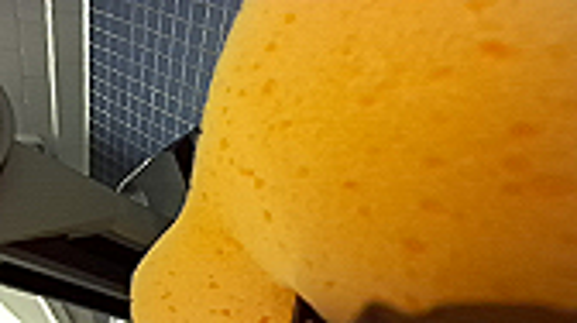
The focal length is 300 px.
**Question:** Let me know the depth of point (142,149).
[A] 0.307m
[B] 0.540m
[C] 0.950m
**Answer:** C

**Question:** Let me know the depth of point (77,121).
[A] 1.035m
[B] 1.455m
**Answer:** A

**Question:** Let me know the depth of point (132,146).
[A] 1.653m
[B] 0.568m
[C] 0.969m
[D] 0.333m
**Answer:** C

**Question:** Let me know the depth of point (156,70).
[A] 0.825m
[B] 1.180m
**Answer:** A

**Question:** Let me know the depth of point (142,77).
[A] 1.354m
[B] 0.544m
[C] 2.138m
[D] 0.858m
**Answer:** D

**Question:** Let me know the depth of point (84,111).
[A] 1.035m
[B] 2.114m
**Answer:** A

